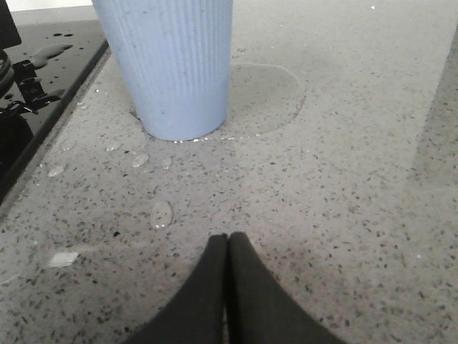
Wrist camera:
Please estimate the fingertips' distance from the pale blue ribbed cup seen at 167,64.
10.8 cm
